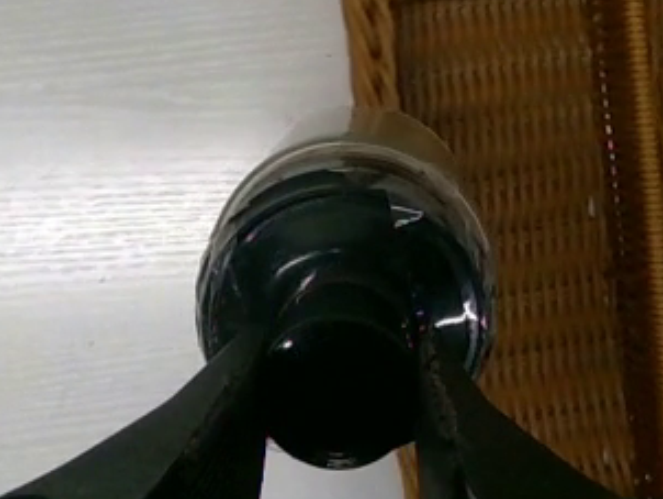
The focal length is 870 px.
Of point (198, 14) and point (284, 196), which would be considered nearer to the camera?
point (284, 196)

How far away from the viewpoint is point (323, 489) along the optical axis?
383 millimetres

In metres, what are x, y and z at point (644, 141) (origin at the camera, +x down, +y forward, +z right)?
(-0.040, 0.312, 0.115)

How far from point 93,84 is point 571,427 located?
0.253 metres

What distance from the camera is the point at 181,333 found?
0.377m

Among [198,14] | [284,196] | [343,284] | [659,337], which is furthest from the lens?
[198,14]

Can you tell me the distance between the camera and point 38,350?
14.86 inches

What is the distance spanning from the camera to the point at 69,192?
0.372 metres

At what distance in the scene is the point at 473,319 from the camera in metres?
0.166

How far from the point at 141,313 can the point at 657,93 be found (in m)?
0.242

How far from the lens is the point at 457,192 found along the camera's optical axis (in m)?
0.173

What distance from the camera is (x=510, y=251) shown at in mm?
367

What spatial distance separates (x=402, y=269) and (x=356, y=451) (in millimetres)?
36

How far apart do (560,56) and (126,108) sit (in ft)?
0.609

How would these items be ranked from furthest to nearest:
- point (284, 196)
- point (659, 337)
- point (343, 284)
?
point (659, 337) > point (284, 196) > point (343, 284)

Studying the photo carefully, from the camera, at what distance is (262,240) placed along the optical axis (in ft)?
0.533

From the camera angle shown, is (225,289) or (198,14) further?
(198,14)

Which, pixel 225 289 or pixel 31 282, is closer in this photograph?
pixel 225 289

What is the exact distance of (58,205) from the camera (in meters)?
0.372

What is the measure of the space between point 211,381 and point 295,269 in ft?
0.144

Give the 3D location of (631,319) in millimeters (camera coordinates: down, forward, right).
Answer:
(29, 355, 126)

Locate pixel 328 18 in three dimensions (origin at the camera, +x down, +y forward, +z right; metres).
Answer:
(-0.098, 0.366, -0.001)

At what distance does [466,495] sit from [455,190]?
101mm
